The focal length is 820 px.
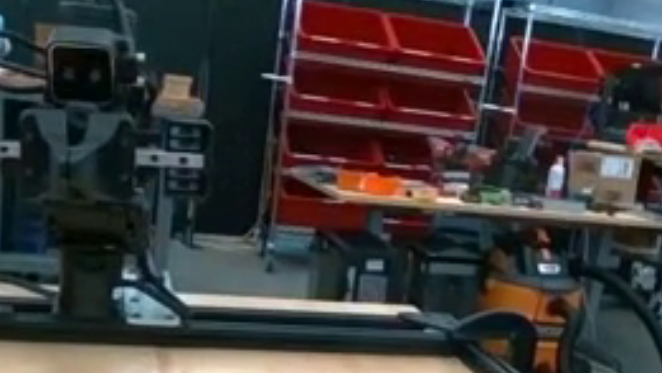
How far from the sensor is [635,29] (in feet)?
17.627

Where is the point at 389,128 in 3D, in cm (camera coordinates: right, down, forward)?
(31.8, -30.5, 455.4)

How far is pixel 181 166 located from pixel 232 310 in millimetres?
234

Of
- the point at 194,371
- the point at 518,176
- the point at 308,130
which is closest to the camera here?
the point at 194,371

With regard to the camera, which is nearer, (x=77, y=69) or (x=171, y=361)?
(x=77, y=69)

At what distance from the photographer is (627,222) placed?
3.468 meters

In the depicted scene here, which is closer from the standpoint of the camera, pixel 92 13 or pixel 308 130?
pixel 92 13

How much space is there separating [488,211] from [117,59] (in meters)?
2.766

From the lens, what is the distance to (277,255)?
4.681 metres

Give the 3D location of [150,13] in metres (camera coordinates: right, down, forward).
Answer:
(-1.010, -0.950, 4.728)

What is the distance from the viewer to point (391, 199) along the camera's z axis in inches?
127.23

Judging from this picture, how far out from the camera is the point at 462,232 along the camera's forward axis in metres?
3.440

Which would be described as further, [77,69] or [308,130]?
[308,130]

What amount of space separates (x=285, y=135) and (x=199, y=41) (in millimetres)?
755

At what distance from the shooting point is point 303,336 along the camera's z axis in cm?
77.3

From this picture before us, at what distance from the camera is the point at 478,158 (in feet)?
11.893

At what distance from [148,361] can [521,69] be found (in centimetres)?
422.4

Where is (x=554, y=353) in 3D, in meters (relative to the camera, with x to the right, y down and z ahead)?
(0.892, 0.672, 3.217)

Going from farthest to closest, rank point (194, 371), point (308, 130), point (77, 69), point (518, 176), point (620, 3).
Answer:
point (620, 3) → point (308, 130) → point (518, 176) → point (194, 371) → point (77, 69)

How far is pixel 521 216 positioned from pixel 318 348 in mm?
2635

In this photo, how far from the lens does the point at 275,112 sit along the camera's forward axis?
472.4cm

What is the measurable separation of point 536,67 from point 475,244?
1650mm

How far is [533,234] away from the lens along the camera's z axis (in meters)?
3.461
